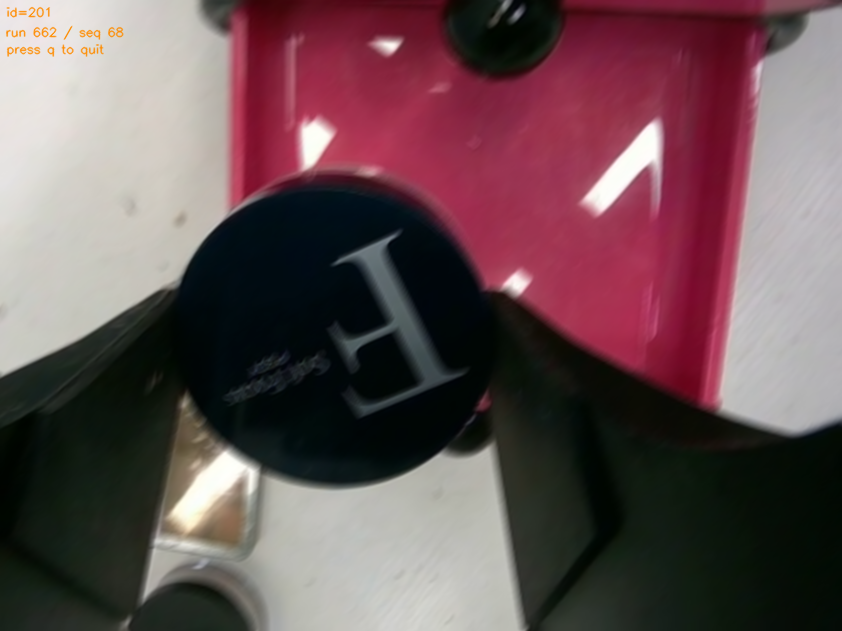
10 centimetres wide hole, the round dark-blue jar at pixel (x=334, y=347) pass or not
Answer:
yes
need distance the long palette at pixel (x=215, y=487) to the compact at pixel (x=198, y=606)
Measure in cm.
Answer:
5.1 centimetres
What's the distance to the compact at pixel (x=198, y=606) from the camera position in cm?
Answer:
29.8 centimetres
